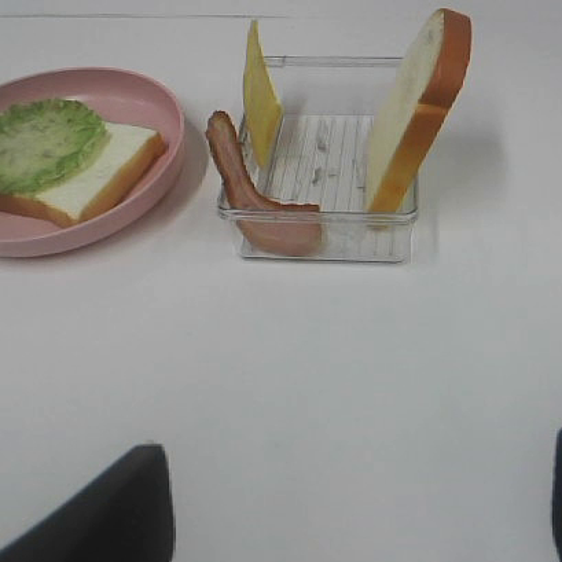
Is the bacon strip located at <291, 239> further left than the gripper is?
yes
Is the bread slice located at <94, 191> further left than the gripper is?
yes
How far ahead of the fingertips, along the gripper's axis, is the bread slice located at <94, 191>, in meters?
0.395
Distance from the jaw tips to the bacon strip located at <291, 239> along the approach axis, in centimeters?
35.0
